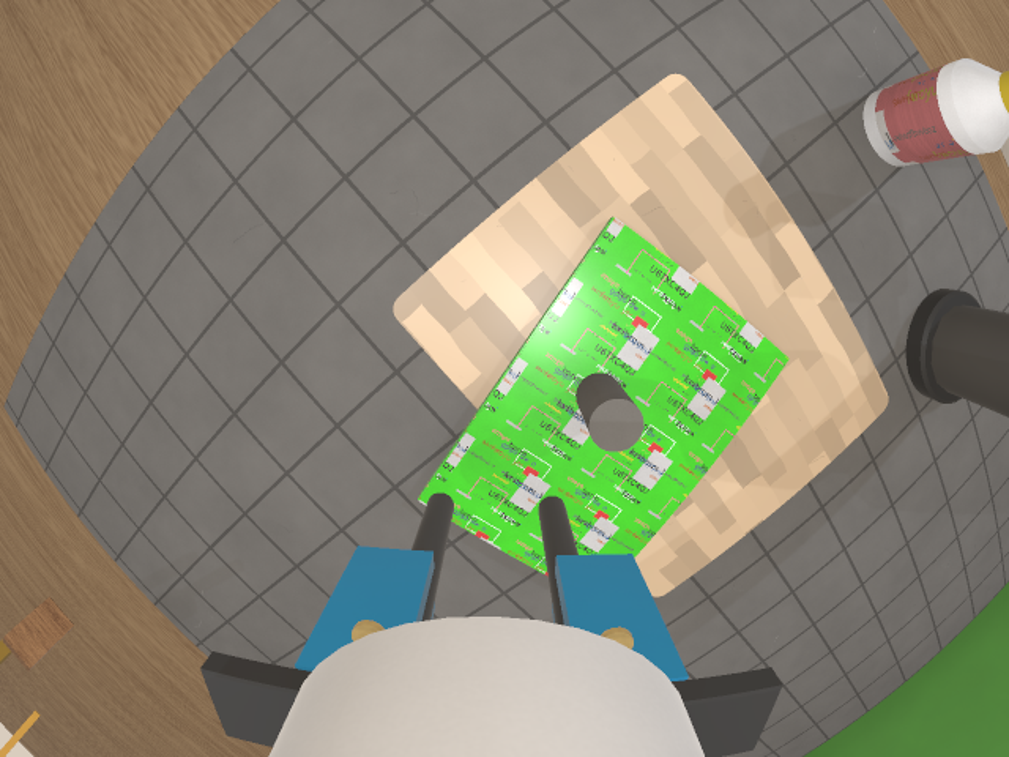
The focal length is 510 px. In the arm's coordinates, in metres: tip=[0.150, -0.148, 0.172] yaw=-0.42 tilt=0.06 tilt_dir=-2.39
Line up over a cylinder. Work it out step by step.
Cylinder: pixel (609, 412)
Going straight down, the gripper lands at: (505, 389)
Gap right in the image ≈ 0.052 m
Gap up in the image ≈ 0.006 m (as if seen from straight overhead; perspective puts the point's pixel below the landing spot)
Image right, in the arm's axes = (cos(yaw), sin(yaw)) = (cos(-0.42), sin(-0.42)) = (0.913, -0.408)
Image up, in the arm's axes = (-sin(yaw), cos(yaw)) = (0.408, 0.913)
Move = gap right × image right + gap up × image up = 0.052 × (0.913, -0.408) + 0.006 × (0.408, 0.913) = (0.050, -0.016) m
Goal = tip + move = (0.150, -0.148) + (0.050, -0.016) = (0.200, -0.164) m
Distance to move = √(0.050² + (-0.016)²) = 0.052 m
Already lined up (within 0.02 m)? 0.052 ≥ 0.02, so no
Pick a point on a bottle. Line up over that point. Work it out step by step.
Bottle: pixel (940, 114)
Going straight down, the gripper lands at: (505, 389)
Gap right in the image ≈ 0.253 m
Gap up in the image ≈ 0.192 m
Image right, in the arm's axes = (cos(yaw), sin(yaw)) = (cos(-0.42), sin(-0.42)) = (0.913, -0.408)
Image up, in the arm's axes = (-sin(yaw), cos(yaw)) = (0.408, 0.913)
Move = gap right × image right + gap up × image up = 0.253 × (0.913, -0.408) + 0.192 × (0.408, 0.913) = (0.309, 0.072) m
Goal = tip + move = (0.150, -0.148) + (0.309, 0.072) = (0.459, -0.076) m
Distance to move = √(0.309² + 0.072²) = 0.317 m
Already lined up (within 0.02 m)? 0.317 ≥ 0.02, so no
